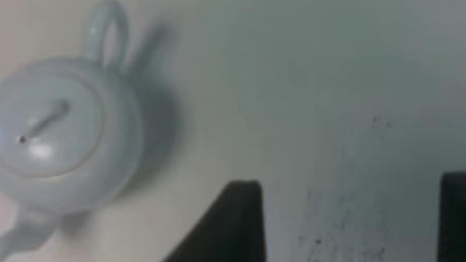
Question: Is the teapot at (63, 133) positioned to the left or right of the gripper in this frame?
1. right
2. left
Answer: 2. left

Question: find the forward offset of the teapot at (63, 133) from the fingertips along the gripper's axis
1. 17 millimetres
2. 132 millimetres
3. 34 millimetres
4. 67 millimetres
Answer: 2. 132 millimetres

